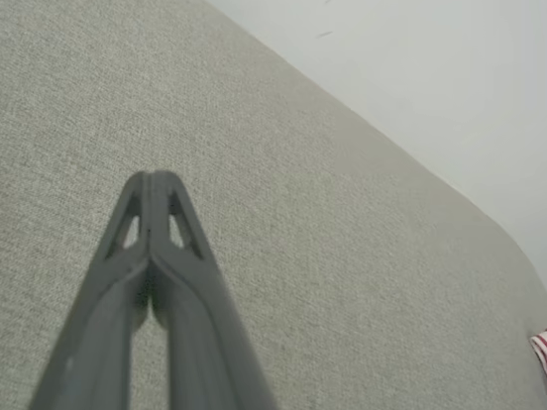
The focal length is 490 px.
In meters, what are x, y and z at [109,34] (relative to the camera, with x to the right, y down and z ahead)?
(-0.090, -0.095, 0.250)

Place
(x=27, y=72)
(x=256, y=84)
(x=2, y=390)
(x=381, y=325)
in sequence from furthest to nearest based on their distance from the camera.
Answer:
(x=256, y=84)
(x=381, y=325)
(x=27, y=72)
(x=2, y=390)

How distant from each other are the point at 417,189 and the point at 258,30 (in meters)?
0.272

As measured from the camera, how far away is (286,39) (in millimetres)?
627

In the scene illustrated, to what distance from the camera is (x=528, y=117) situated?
2.581 ft

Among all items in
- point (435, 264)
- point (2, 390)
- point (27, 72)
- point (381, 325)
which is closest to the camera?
point (2, 390)

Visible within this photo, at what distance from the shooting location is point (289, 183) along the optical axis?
0.314 metres

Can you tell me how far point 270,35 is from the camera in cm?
61.8

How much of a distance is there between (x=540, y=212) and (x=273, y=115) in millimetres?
765

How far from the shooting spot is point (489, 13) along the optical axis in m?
0.642

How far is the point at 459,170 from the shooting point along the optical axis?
0.863 m

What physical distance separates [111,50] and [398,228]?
26.1 centimetres

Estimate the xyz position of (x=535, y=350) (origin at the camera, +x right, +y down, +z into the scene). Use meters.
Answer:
(0.222, 0.124, 0.507)

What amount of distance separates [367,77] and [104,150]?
1.793 feet

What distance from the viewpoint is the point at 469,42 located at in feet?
2.203

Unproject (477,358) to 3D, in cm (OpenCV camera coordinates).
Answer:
(13.7, 10.5, 39.8)

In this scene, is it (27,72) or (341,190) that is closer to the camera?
(27,72)

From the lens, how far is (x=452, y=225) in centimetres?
52.5

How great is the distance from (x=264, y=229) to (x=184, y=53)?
0.411 feet

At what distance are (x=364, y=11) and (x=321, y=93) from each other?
203mm

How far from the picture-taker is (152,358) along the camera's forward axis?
0.614 ft

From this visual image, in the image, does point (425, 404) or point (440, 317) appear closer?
point (425, 404)
